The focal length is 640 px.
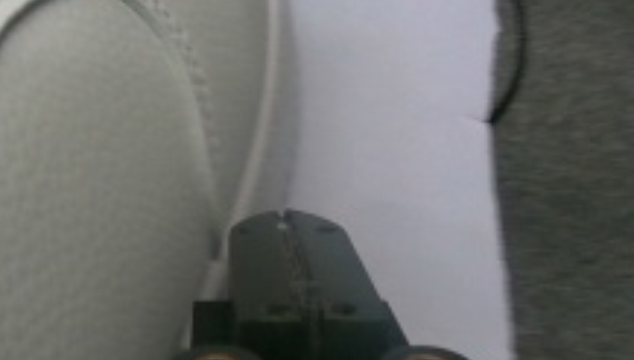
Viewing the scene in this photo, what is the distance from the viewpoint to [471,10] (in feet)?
0.580

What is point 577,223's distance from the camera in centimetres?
82.9

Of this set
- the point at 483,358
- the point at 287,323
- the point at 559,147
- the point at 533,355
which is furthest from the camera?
the point at 559,147

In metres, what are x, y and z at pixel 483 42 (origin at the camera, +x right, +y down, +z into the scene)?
(0.041, -0.034, 0.172)

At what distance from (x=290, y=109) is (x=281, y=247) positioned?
0.064m

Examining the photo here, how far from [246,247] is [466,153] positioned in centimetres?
7.3

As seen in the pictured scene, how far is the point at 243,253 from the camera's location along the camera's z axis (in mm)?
97

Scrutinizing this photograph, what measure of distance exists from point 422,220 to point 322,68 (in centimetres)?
4.8

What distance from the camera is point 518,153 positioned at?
0.873 m

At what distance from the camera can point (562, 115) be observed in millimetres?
900

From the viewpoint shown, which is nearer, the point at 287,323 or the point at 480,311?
the point at 287,323

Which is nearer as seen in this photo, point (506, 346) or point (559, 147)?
point (506, 346)

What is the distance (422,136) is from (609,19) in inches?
36.47

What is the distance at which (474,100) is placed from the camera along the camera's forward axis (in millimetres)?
163

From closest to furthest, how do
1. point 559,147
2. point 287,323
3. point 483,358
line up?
1. point 287,323
2. point 483,358
3. point 559,147

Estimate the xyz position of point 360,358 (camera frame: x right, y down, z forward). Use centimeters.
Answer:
(0.5, 2.2, 7.9)

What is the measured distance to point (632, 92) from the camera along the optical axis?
0.920m

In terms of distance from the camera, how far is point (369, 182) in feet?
0.498

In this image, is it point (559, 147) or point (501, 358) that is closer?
point (501, 358)

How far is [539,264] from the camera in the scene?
80.4 centimetres

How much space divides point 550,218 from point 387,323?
0.801 meters

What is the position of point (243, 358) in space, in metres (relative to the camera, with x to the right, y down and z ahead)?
(-0.009, 0.021, 0.073)
